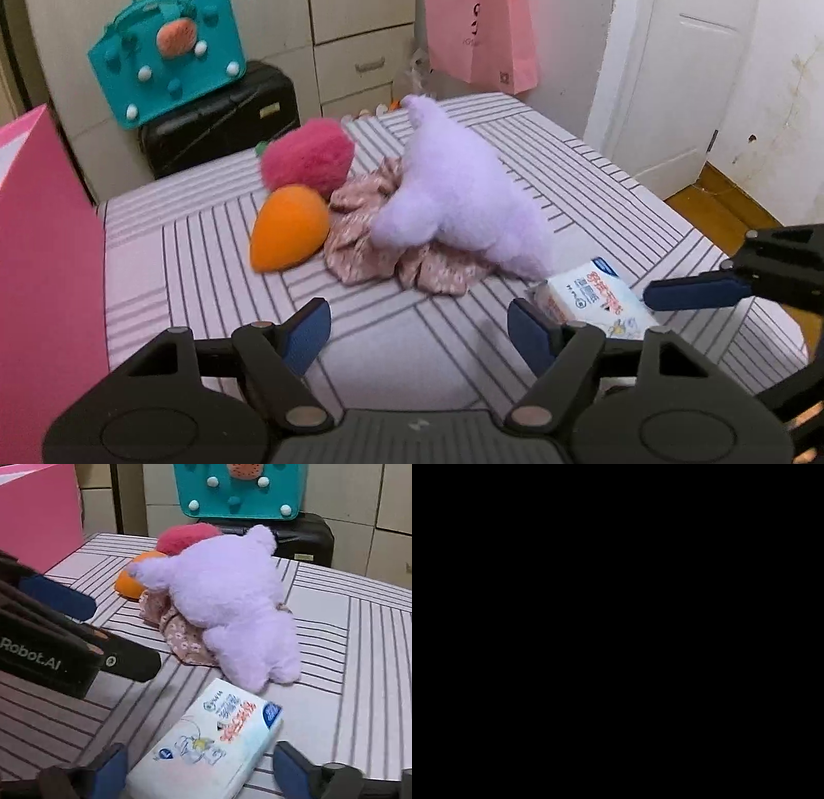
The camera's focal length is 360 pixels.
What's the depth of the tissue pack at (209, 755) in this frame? 15.6 cm.
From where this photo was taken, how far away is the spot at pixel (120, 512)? 92.3 cm.
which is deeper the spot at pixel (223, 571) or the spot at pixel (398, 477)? The spot at pixel (398, 477).
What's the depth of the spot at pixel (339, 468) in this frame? 90.6 cm.
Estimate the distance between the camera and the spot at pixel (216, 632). 21.4 cm.
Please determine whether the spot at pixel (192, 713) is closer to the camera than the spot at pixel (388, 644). Yes.
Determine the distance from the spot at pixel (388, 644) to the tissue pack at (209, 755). 18.1 cm.
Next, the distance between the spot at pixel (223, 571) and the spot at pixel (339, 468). 88.9 cm.
